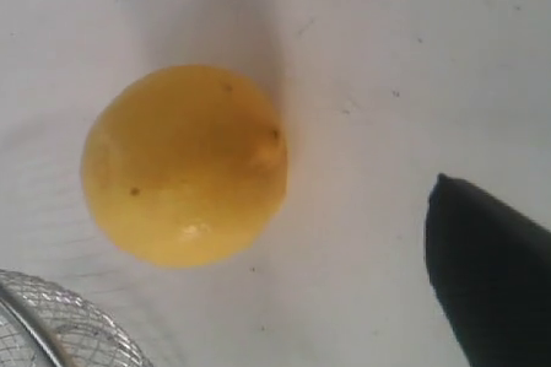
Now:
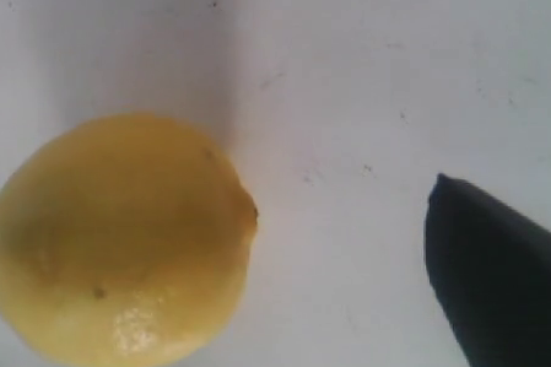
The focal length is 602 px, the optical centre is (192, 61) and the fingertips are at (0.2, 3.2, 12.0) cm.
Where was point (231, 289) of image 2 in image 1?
[246, 193]
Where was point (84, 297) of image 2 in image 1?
[126, 196]
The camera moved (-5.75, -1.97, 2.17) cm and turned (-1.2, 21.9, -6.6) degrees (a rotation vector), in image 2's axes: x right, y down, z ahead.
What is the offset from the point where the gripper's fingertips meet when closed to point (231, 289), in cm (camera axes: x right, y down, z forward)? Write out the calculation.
In image 1: (246, 193)
Lens distortion: small
Corrected for the turn = (246, 193) rotated by (1.2, -21.9, 6.6) degrees = (-5, 177)
Shift in x = -5 - 231 = -236 px
Pixels from centre = -5 - 192 = -197 px
Depth = (focal length × move right - pixels from centre × move ahead) / shift = (602 × (-5.75) - (-197) × 2.17) / (-236) = (-3461.5 - (-427.49)) / (-236) = -3034.01 / (-236) = 12.9 cm
Right of the camera = (x - centre x) × depth / focal length = (231 - 192) × 12.9 / 602 = 0.8 cm
Down from the camera = (y - centre y) × depth / focal length = (289 - 61) × 12.9 / 602 = 4.9 cm
Offset = (right, down, depth) - fingertips = (0.8, 4.9, 12.9) - (0.2, 3.2, 12.0) = (0.6, 1.7, 0.9) cm
Would closing now pinch that exact spot? no
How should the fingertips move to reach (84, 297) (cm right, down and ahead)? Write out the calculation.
In image 1: (126, 196)
Lens distortion: small
Corrected for the turn = (126, 196) rotated by (1.2, -21.9, 6.6) degrees = (-146, 176)
Shift in x = -146 - 84 = -230 px
Pixels from centre = -146 - 192 = -338 px
Depth = (focal length × move right - pixels from centre × move ahead) / shift = (602 × (-5.75) - (-338) × 2.17) / (-230) = (-3461.5 - (-733.46)) / (-230) = -2728.04 / (-230) = 11.9 cm
Right of the camera = (x - centre x) × depth / focal length = (84 - 192) × 11.9 / 602 = -2.1 cm
Down from the camera = (y - centre y) × depth / focal length = (297 - 61) × 11.9 / 602 = 4.7 cm
Offset = (right, down, depth) - fingertips = (-2.1, 4.7, 11.9) - (0.2, 3.2, 12.0) = (-2.3, 1.5, -0.1) cm
Would closing now pinch that exact spot? maybe
